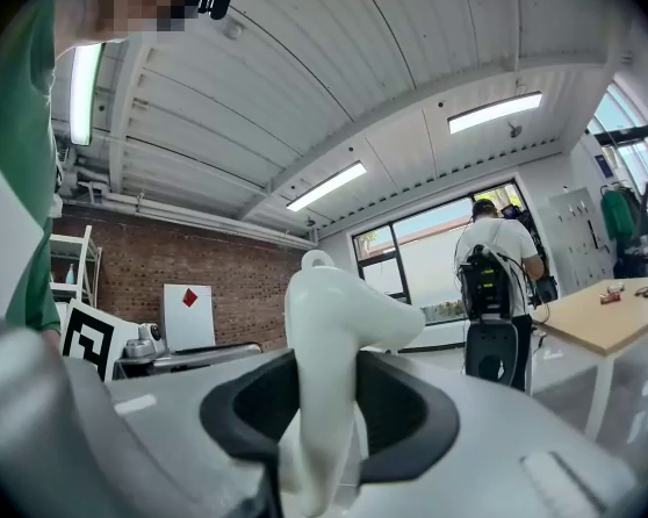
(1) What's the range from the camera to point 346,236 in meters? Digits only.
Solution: 3.70
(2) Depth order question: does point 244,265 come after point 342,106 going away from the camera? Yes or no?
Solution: yes
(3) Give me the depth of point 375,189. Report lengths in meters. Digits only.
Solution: 2.78
